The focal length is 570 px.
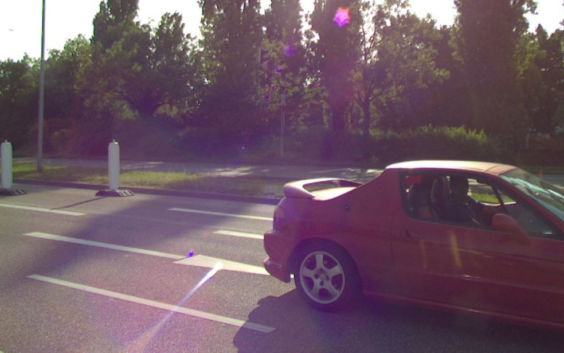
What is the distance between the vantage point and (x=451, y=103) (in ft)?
183

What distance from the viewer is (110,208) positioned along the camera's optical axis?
11.4 meters

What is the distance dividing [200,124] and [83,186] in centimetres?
3970

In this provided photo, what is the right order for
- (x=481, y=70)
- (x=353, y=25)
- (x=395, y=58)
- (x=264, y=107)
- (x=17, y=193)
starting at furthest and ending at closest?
1. (x=481, y=70)
2. (x=264, y=107)
3. (x=353, y=25)
4. (x=395, y=58)
5. (x=17, y=193)

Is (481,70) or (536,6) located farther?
(536,6)

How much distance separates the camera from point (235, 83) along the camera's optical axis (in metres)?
45.2

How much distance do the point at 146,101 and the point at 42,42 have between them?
30063mm

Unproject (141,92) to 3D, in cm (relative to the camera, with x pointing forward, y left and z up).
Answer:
(4309, 1083, 631)

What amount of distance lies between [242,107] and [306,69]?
5.39 meters

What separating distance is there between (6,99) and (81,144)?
19793mm

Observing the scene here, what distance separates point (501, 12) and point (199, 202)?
1447 inches

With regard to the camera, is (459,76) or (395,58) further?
(459,76)

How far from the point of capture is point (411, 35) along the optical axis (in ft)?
106

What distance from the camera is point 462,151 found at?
3115 centimetres

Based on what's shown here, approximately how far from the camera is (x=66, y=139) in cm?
4834

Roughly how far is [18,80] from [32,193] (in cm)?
5144

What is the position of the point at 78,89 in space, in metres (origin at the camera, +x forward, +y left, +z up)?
(53.06, 19.46, 7.98)

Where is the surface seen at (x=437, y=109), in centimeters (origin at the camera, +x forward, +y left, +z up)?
(5611, -1497, 637)

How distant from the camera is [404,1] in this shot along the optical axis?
3366cm

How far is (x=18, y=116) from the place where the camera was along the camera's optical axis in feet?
191

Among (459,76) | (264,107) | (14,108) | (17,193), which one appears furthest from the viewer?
(14,108)

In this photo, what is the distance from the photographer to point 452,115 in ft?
180

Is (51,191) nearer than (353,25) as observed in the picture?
Yes
